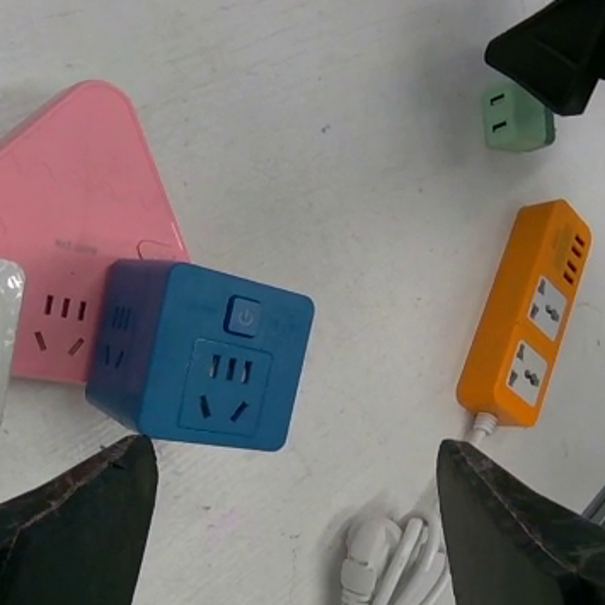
**With a horizontal ruler's zero at the left edge of the photo, which has the larger reading, the green plug or the blue cube socket?**
the green plug

**After rotating the image 180 degrees, does the blue cube socket appear to the left of the green plug?**
no

**If one sentence says the pink triangular socket block seen at (67,198) is not left of centre and another says the pink triangular socket block seen at (67,198) is not right of centre, which sentence is correct, the second or the first?**
the second

**Which side of centre, right or left, is the only one the pink triangular socket block seen at (67,198) is present in?**
left

**If the green plug were picked up and set down right beside the pink triangular socket block seen at (67,198), would it have moved mostly away from the camera or toward the camera?**
toward the camera

